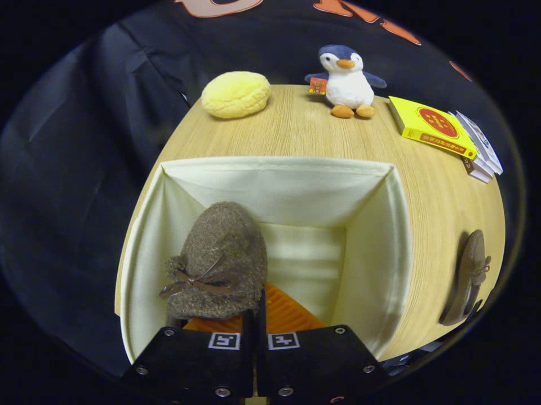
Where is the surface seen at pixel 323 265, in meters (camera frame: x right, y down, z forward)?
(0.071, 0.094, 0.224)

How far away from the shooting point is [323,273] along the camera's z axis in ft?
0.72

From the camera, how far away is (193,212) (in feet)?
0.67

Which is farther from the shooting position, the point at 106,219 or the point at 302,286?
the point at 106,219

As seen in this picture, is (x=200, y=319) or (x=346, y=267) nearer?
(x=200, y=319)

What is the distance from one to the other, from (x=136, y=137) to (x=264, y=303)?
87.4 cm

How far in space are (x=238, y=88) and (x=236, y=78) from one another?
3.1cm

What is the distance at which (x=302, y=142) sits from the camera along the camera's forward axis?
0.35 meters

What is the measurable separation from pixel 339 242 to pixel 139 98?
34.81 inches

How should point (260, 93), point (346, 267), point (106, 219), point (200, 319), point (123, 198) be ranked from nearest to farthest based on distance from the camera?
point (200, 319) → point (346, 267) → point (260, 93) → point (106, 219) → point (123, 198)

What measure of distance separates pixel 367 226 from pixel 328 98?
369mm

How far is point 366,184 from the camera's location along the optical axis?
13.7 cm

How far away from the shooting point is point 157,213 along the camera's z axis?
149 mm

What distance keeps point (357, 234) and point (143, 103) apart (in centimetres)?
88.6

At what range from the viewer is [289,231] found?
0.809ft

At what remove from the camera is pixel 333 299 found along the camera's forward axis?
0.665ft

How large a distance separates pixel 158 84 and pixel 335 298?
0.97m

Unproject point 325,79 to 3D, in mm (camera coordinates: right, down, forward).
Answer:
(133, -324, 319)

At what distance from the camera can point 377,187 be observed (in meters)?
0.14

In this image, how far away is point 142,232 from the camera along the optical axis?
131 mm

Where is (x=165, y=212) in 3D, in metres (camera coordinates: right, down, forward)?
(-0.103, 0.010, 0.161)

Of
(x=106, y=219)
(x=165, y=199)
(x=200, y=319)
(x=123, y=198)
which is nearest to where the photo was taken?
(x=200, y=319)

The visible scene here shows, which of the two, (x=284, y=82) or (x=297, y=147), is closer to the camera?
(x=297, y=147)
